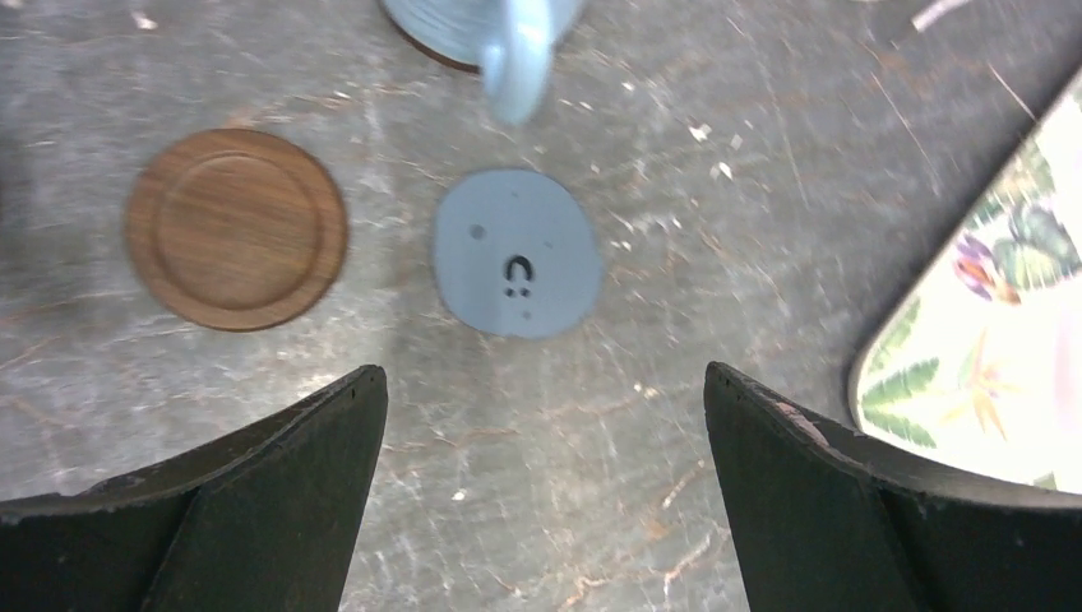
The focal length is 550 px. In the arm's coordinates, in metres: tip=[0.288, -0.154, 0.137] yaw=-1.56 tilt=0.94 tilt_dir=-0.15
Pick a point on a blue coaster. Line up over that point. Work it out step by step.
Blue coaster: at (516, 258)
Going straight down, the gripper lands at: (488, 356)
Gap right in the image ≈ 0.014 m
Gap up in the image ≈ 0.049 m
Image right, in the arm's axes = (cos(yaw), sin(yaw)) = (cos(-1.56), sin(-1.56)) = (0.011, -1.000)
Image up, in the arm's axes = (-sin(yaw), cos(yaw)) = (1.000, 0.011)
Move = gap right · image right + gap up · image up = 0.014 · (0.011, -1.000) + 0.049 · (1.000, 0.011) = (0.049, -0.013) m
New position = tip + move = (0.288, -0.154) + (0.049, -0.013) = (0.337, -0.167) m
Distance to move = √(0.049² + (-0.013)²) = 0.051 m
Lined up before moving (within 0.02 m)? 0.051 ≥ 0.02, so no
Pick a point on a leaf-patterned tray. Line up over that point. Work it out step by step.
Leaf-patterned tray: at (967, 372)
Going straight down, the gripper lands at: (488, 356)
Gap right in the image ≈ 0.292 m
Gap up in the image ≈ -0.015 m
Image right, in the arm's axes = (cos(yaw), sin(yaw)) = (cos(-1.56), sin(-1.56)) = (0.011, -1.000)
Image up, in the arm's axes = (-sin(yaw), cos(yaw)) = (1.000, 0.011)
Move = gap right · image right + gap up · image up = 0.292 · (0.011, -1.000) + (-0.015) · (1.000, 0.011) = (-0.012, -0.292) m
New position = tip + move = (0.288, -0.154) + (-0.012, -0.292) = (0.276, -0.446) m
Distance to move = √((-0.012)² + (-0.292)²) = 0.292 m
Lined up before moving (within 0.02 m)? 0.292 ≥ 0.02, so no
